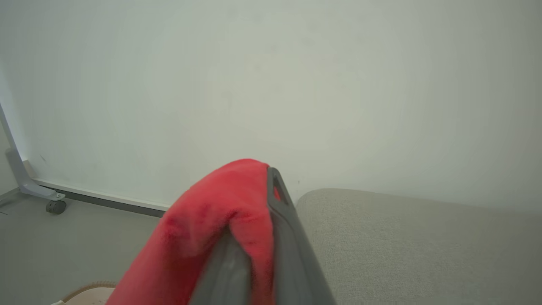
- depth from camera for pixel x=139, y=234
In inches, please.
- 29.4 inches
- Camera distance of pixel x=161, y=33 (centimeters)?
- 55.1 centimeters
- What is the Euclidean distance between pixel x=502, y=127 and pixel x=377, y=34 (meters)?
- 0.417 meters
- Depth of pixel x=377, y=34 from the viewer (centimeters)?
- 48.0 centimeters
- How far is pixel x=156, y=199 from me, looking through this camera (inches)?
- 31.3 inches
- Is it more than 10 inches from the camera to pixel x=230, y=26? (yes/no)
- yes
